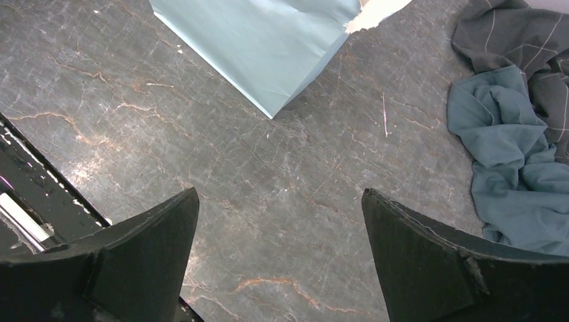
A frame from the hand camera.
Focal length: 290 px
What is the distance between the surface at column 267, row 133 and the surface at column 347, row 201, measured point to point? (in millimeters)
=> 155 millimeters.
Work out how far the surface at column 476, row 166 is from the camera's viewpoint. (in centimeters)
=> 47.6 centimeters.
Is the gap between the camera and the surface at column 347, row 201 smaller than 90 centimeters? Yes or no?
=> Yes.
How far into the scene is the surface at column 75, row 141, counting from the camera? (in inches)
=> 13.8 inches.
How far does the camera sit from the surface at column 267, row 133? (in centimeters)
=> 40.6 centimeters.
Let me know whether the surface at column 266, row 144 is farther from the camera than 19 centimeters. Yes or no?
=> Yes.
